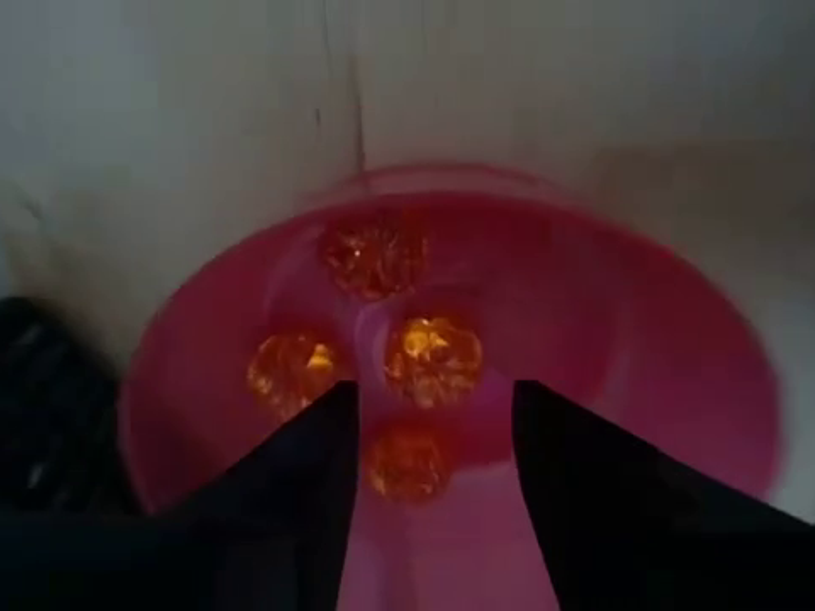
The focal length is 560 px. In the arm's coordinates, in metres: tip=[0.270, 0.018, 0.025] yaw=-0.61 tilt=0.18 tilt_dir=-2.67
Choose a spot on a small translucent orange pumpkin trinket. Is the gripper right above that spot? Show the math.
Small translucent orange pumpkin trinket: pixel (433, 358)
Where the gripper would land: (429, 329)
Gap right in the picture ≈ 0.001 m
Gap up in the picture ≈ -0.007 m
Picture right, in the arm's axes = (cos(yaw), sin(yaw)) = (cos(-0.61), sin(-0.61)) = (0.820, -0.573)
Picture up, in the arm's axes = (-sin(yaw), cos(yaw)) = (0.573, 0.820)
Move = gap right * picture right + gap up * picture up = 0.001 * (0.820, -0.573) + (-0.007) * (0.573, 0.820) = (-0.003, -0.006) m
Target = tip + move = (0.270, 0.018) + (-0.003, -0.006) = (0.267, 0.012) m
Length of the move = sqrt((-0.003)^2 + (-0.006)^2) = 0.007 m
Lined up (within 0.02 m)? 0.007 < 0.02, so yes
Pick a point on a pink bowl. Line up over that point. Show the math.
Pink bowl: pixel (600, 316)
Where the gripper would land: (429, 329)
Gap right in the picture ≈ 0.041 m
Gap up in the picture ≈ 0.002 m
Picture right, in the arm's axes = (cos(yaw), sin(yaw)) = (cos(-0.61), sin(-0.61)) = (0.820, -0.573)
Picture up, in the arm's axes = (-sin(yaw), cos(yaw)) = (0.573, 0.820)
Move = gap right * picture right + gap up * picture up = 0.041 * (0.820, -0.573) + 0.002 * (0.573, 0.820) = (0.035, -0.022) m
Target = tip + move = (0.270, 0.018) + (0.035, -0.022) = (0.305, -0.004) m
Length of the move = sqrt(0.035^2 + (-0.022)^2) = 0.041 m
Lined up already (within 0.02 m)? 0.041 >= 0.02, so no
